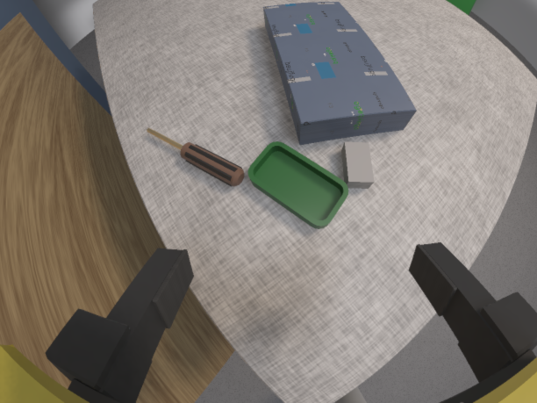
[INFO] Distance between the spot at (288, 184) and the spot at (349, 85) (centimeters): 11.7 cm
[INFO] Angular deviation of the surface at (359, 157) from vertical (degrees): 90°
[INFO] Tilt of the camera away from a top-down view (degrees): 17°
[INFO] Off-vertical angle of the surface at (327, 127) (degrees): 0°
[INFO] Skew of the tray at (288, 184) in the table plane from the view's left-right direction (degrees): 37°
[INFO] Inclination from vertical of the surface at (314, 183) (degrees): 90°
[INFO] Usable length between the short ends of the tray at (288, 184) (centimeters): 7.8 cm
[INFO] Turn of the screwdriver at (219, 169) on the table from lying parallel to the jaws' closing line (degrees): 30°
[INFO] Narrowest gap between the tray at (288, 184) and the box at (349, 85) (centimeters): 1.4 cm
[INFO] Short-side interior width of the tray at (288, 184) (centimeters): 3.8 cm
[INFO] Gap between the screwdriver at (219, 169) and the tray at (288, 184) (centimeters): 0.4 cm
